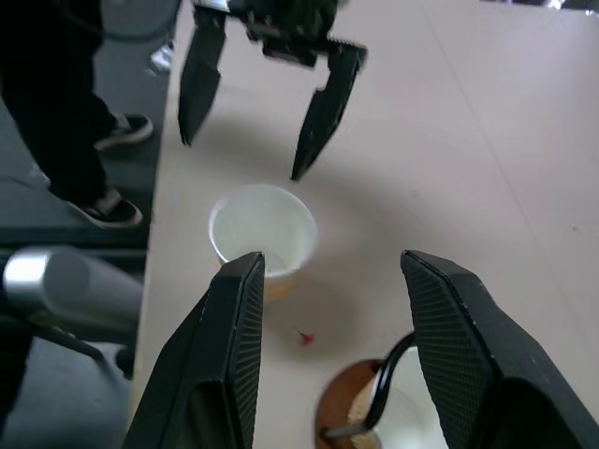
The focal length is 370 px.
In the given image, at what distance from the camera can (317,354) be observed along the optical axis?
300 mm

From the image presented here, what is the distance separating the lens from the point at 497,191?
0.423m

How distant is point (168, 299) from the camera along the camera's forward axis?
1.010 feet

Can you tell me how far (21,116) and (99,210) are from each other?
33.0 centimetres

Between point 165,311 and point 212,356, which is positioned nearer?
point 212,356

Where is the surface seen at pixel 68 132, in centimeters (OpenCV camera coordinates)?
(-55.8, -22.8, 90.2)

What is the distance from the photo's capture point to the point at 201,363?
6.2 cm

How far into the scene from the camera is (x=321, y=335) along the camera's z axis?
308 millimetres

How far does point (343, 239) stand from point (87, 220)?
1070 mm

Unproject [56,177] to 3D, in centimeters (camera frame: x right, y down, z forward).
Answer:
(-63.0, -12.5, 96.6)

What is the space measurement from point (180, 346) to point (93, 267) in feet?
1.515

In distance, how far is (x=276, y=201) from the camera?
28.6cm

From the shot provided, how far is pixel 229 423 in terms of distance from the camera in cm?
6.4

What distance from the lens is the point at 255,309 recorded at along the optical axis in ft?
0.267

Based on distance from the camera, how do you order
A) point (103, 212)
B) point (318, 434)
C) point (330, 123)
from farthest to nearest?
1. point (103, 212)
2. point (318, 434)
3. point (330, 123)

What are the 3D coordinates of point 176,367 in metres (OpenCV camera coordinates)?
(-0.020, 0.025, 0.063)

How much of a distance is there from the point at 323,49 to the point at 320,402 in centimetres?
24.7

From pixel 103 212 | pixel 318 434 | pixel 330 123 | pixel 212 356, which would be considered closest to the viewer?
pixel 212 356

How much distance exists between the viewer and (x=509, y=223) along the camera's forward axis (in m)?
0.400

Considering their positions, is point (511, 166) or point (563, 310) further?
point (511, 166)

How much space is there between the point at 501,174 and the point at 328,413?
34.4 centimetres

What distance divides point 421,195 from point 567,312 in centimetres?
17.8

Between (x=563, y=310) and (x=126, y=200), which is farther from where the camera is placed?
(x=126, y=200)
